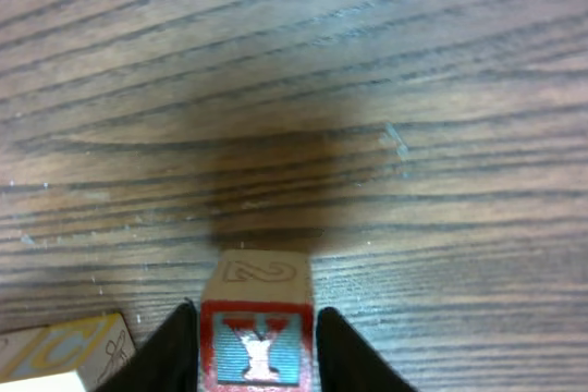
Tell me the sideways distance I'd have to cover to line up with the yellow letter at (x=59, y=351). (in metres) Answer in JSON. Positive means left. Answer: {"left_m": 0.067}
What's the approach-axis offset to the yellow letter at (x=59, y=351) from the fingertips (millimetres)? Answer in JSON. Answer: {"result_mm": 10}
